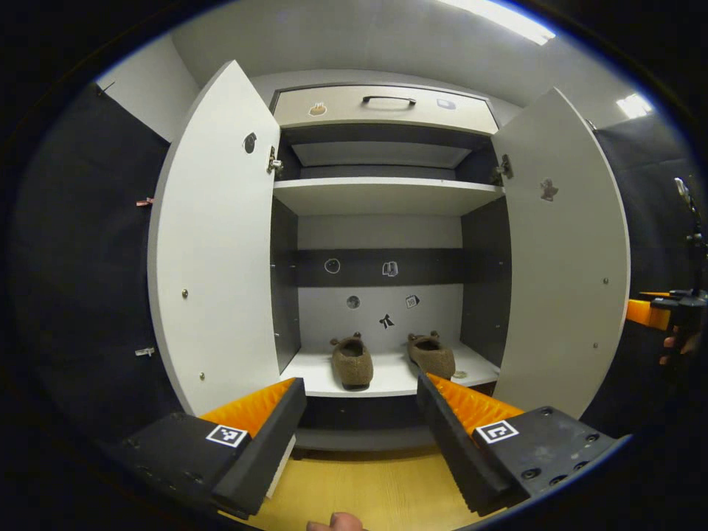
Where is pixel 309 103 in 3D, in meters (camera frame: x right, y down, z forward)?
(-0.101, -0.408, 0.399)

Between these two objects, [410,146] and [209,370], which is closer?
[209,370]

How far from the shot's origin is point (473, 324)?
56.3cm

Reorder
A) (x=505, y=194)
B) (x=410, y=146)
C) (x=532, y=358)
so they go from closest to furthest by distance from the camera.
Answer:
1. (x=532, y=358)
2. (x=505, y=194)
3. (x=410, y=146)

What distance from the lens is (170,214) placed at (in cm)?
15.8

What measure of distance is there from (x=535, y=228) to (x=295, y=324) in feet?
2.032

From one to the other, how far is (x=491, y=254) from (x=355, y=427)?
0.584 metres

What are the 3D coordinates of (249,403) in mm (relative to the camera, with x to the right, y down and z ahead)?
(-57, 84, 98)

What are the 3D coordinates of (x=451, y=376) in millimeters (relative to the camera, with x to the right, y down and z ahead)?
(204, 264, 413)

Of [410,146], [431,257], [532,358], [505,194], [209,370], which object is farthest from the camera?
[431,257]

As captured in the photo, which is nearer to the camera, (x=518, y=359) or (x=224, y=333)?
(x=224, y=333)

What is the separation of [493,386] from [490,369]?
47 mm

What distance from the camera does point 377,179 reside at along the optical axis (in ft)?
1.393

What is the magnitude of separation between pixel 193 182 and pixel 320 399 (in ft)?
2.264

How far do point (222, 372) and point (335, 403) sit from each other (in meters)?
0.482

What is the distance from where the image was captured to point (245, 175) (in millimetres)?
297

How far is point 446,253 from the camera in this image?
0.670 meters

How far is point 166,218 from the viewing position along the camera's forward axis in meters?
0.153

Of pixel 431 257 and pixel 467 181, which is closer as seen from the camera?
pixel 467 181

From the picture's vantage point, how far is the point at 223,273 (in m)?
0.254

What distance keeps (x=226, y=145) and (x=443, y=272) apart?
0.645 m

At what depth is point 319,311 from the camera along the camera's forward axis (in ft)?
2.189

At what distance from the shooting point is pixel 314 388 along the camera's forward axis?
0.401 metres
